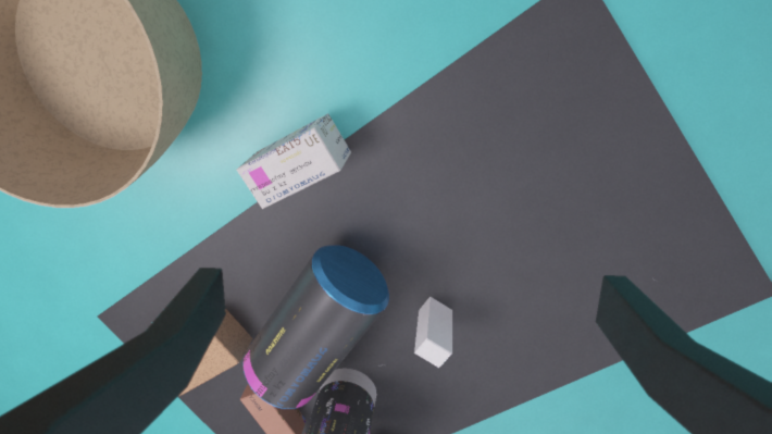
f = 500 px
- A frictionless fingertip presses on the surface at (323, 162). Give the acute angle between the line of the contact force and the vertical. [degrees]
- 0°
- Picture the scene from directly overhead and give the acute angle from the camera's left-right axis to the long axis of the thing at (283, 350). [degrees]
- 57°
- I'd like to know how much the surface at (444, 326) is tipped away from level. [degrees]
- 90°
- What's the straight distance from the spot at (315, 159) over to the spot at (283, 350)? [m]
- 0.145 m
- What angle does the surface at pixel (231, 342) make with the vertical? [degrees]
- 0°
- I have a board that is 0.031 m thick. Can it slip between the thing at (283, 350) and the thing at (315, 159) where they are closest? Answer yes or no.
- Yes
